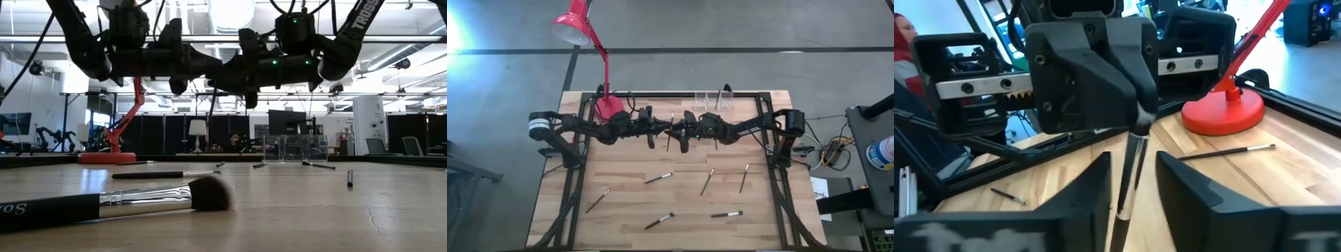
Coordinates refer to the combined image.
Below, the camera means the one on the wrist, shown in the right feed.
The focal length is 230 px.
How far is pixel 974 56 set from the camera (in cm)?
12.8

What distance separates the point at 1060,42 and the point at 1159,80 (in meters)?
0.08

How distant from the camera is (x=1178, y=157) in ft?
1.25

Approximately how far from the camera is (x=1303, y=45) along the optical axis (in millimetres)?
2694

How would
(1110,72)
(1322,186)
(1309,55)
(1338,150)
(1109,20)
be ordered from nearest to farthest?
(1110,72)
(1109,20)
(1322,186)
(1338,150)
(1309,55)

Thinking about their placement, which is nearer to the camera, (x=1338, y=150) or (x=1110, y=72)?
(x=1110, y=72)

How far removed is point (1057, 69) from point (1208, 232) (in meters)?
0.10

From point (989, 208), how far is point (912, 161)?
0.21 meters

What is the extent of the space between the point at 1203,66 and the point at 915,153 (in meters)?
0.59

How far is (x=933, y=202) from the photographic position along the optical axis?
0.51 metres

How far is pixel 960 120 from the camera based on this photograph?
0.13m

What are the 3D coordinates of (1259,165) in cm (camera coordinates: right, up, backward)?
(19.7, -5.7, -30.8)

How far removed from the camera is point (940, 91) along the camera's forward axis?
0.12 metres

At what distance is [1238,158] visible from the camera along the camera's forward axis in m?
0.33

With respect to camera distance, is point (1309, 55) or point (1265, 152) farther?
point (1309, 55)

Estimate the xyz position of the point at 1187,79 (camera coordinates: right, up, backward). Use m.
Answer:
(0.053, 0.033, -0.168)

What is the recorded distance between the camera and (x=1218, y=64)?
0.15 meters
